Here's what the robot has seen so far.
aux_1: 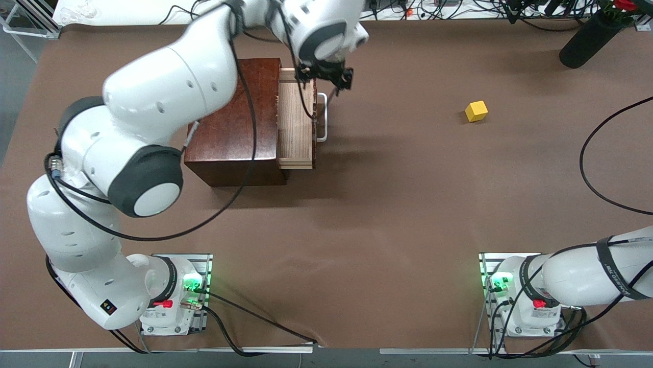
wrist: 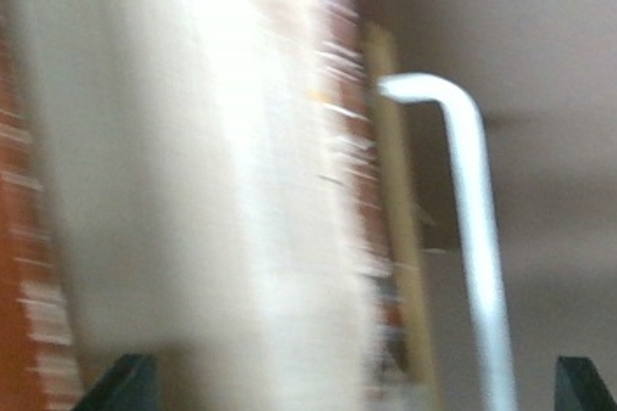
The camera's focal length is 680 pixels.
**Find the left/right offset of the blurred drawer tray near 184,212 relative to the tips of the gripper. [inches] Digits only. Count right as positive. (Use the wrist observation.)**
-3.4

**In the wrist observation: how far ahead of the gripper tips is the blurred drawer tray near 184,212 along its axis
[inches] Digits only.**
5.5

